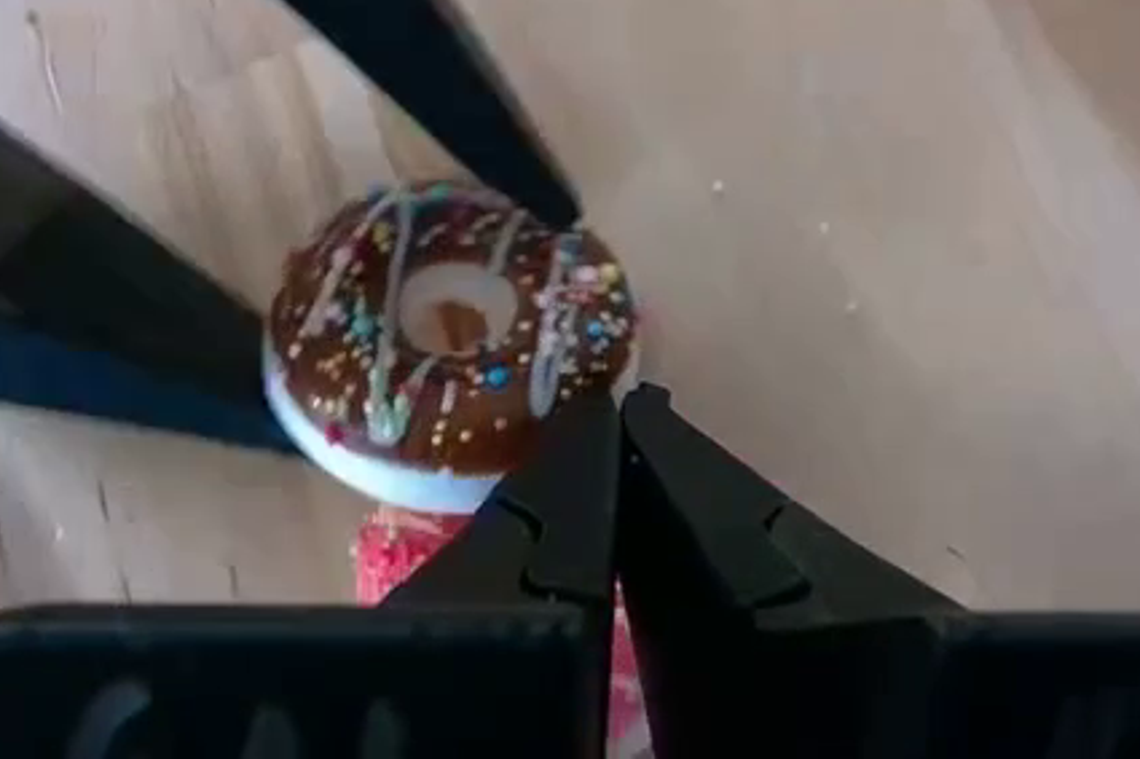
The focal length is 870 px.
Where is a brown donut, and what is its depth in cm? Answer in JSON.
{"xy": [411, 406], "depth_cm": 10.6}
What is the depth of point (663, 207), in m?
0.133
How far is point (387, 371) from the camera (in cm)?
10.7
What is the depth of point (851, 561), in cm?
6.4
